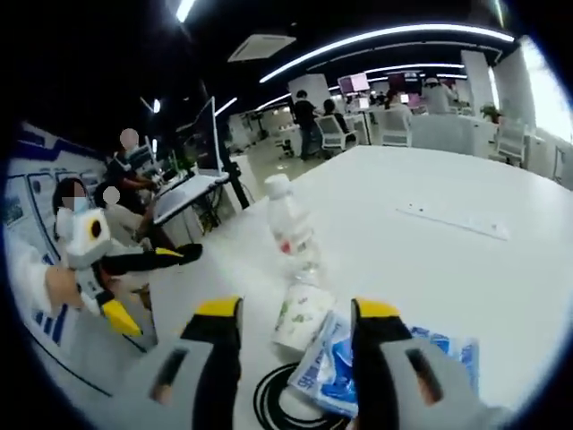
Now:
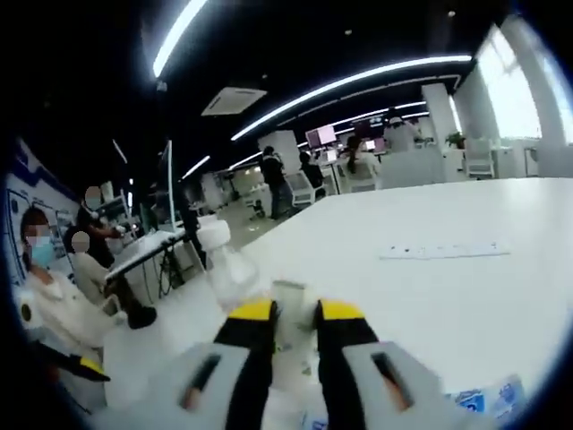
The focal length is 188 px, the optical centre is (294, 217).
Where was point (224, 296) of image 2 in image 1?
[278, 228]
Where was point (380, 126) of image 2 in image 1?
[415, 82]
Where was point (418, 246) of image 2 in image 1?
[432, 208]
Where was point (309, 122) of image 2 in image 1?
[340, 67]
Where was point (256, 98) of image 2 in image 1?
[285, 43]
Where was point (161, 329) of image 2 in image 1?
[208, 262]
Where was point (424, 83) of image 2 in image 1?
[464, 49]
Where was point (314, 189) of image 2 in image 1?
[345, 134]
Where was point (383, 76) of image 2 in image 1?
[420, 34]
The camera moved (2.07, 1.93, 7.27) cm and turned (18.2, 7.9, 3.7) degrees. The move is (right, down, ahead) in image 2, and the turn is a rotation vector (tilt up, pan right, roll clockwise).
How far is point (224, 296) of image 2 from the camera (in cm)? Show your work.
Match in image 1: (278, 228)
Lens distortion: too large to triangulate
Depth by eye ≈ 16.5 cm
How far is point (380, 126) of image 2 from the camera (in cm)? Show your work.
Match in image 1: (415, 82)
Lens distortion: too large to triangulate
Depth by eye ≈ 267.0 cm
